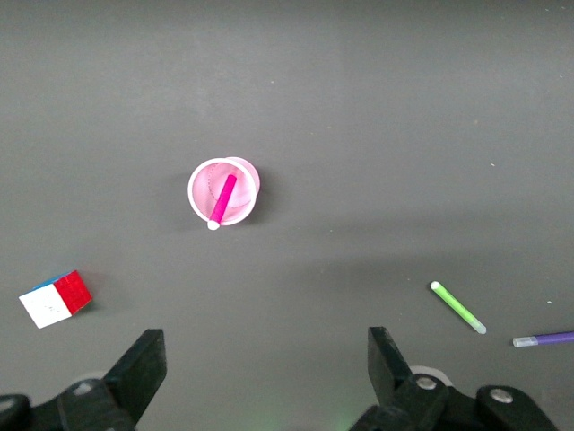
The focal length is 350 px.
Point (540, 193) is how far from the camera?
55.6 centimetres

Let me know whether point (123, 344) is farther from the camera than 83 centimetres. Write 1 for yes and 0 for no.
0

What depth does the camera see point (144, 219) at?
57.1 centimetres

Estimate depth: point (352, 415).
65.6 centimetres

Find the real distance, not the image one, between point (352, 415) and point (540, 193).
51.2 centimetres

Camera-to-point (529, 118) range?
53.0 centimetres

